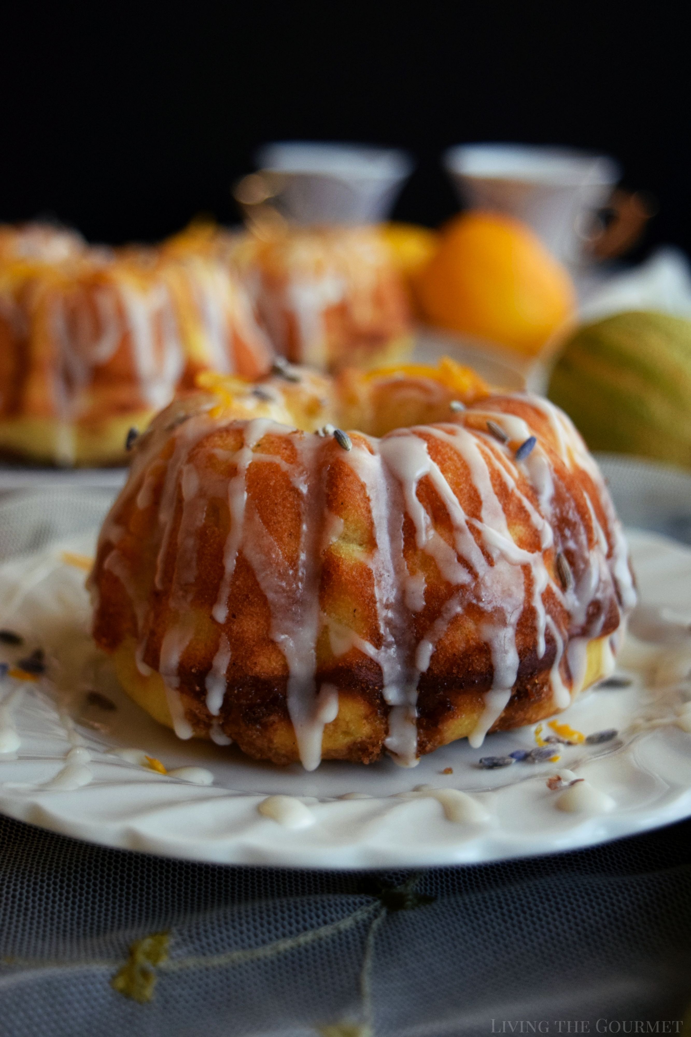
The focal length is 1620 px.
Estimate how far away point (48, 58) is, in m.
0.97
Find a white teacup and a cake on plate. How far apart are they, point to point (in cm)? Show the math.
White teacup: at (536, 188), depth ≈ 69.7 cm
Cake on plate: at (359, 563), depth ≈ 33.4 cm
Offset across the image ≈ 17.0 cm
Depth offset = 69.7 - 33.4 = 36.3 cm
Total distance = √(offset across the image² + depth offset²) = √(17.0² + 36.3²) = 40.1 cm
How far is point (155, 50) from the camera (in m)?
0.98
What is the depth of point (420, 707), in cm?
33.6
